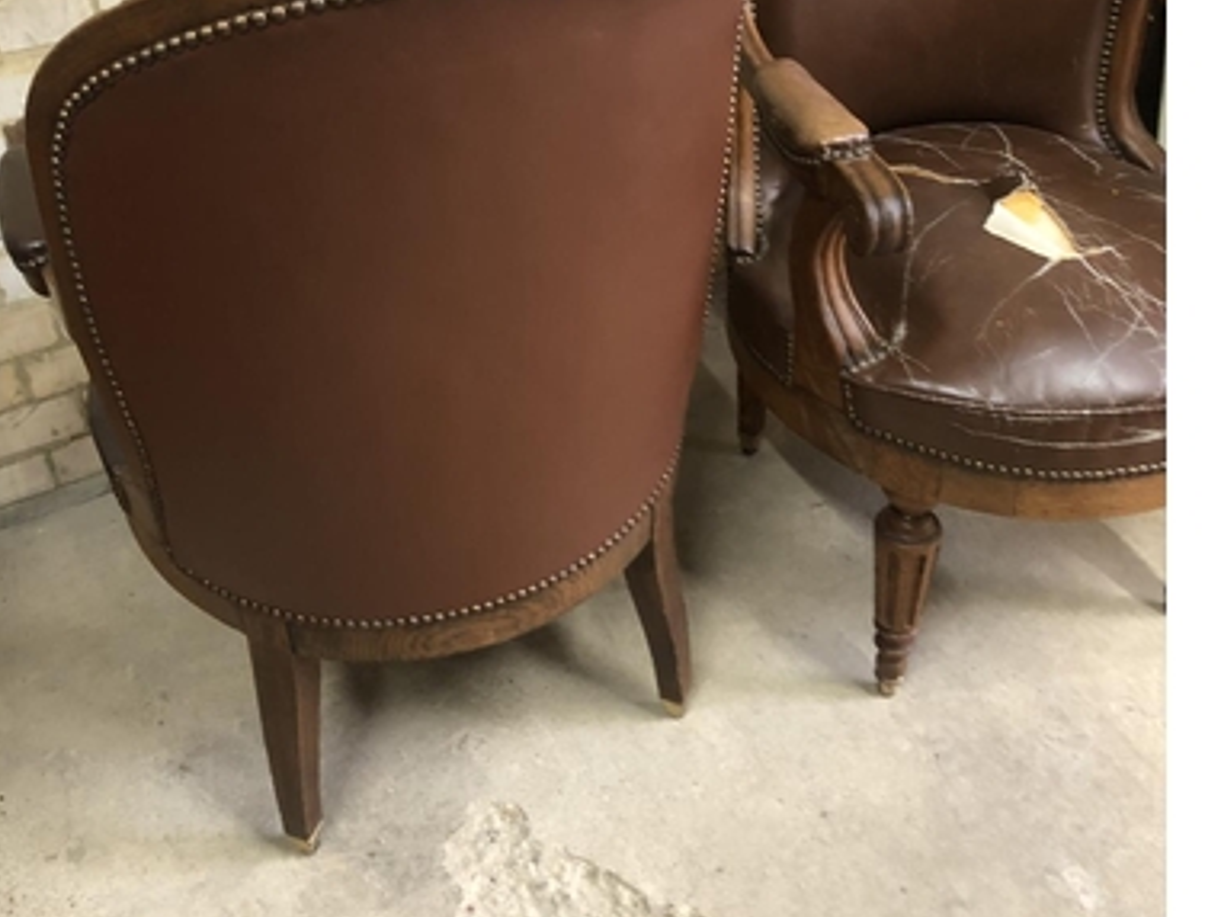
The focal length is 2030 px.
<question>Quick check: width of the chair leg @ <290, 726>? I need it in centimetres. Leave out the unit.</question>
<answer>5.2</answer>
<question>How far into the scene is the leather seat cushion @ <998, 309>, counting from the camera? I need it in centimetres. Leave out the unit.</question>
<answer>191.6</answer>
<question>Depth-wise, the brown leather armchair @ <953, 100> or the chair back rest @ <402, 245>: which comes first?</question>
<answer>chair back rest</answer>
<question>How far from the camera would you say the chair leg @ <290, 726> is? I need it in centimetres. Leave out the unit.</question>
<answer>192.4</answer>
